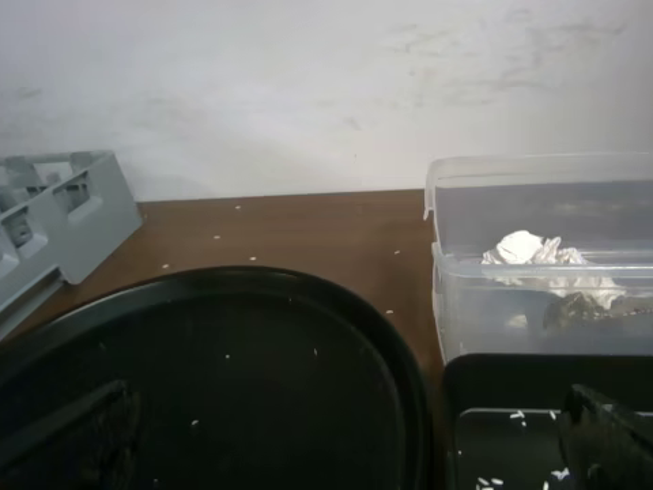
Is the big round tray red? No, it's black.
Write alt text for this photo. A round black tray, a grey rack and a clear plastic container sit on a brown surface against a scuffed white wall, with small white bits scattered about.
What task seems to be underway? It looks like clearing up trays and scattered white bits, with crumpled waste put in a clear bin, though no action is clearly shown.
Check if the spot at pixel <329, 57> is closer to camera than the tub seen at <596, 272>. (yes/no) no
